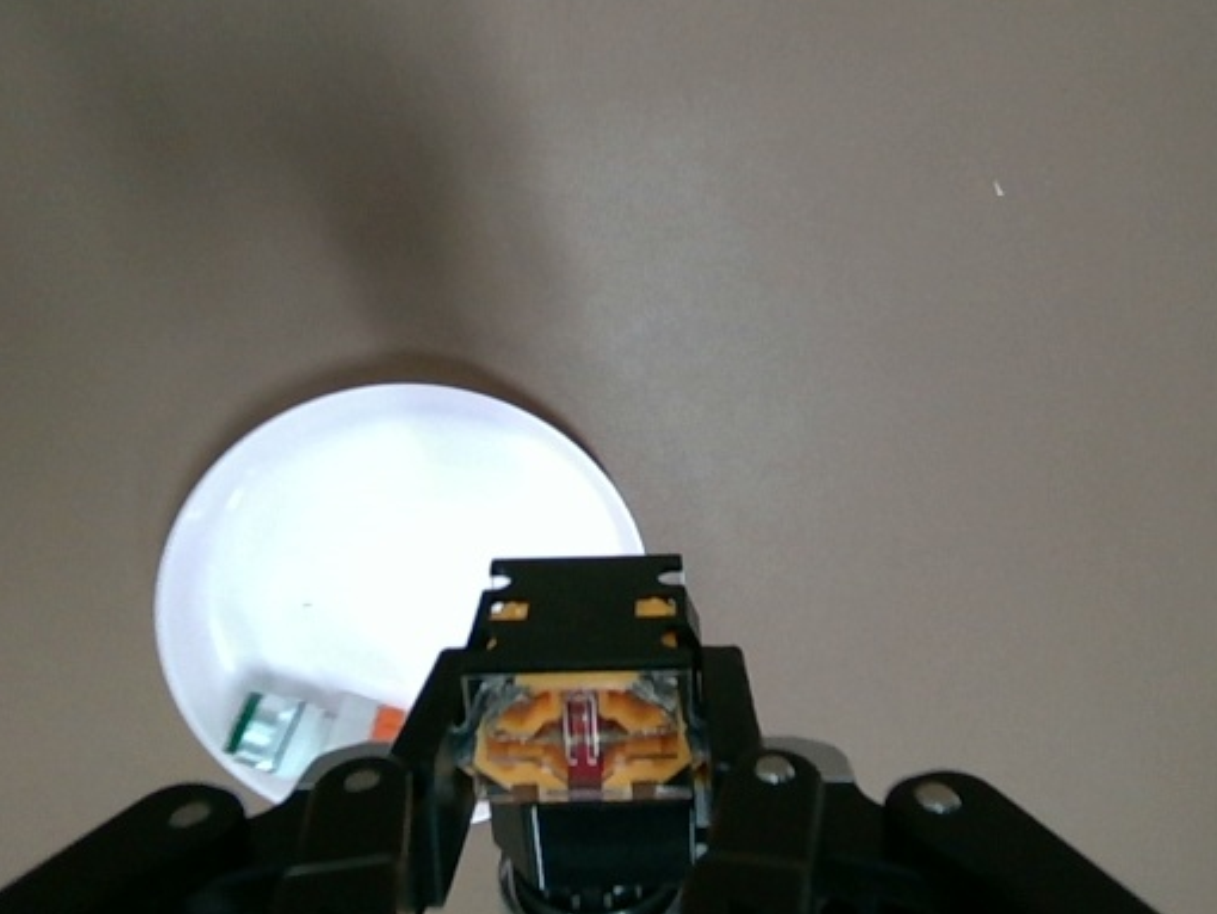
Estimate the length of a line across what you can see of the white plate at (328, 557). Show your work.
Real span ≈ 17.1 cm
Edges: (168, 682), (544, 424)
Apparent span = √((544 − 168)² + (682 − 424)²) = 456 px
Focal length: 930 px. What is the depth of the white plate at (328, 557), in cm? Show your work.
Distance = focal length × real span / apparent span = 930 × 17.1 / 456 = 34.9 cm
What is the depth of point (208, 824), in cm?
10.5
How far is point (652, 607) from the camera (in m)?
0.152
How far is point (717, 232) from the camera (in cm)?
35.9
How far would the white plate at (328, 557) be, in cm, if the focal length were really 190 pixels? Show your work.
Distance = focal length × real span / apparent span = 190 × 17.1 / 456 = 7.1 cm
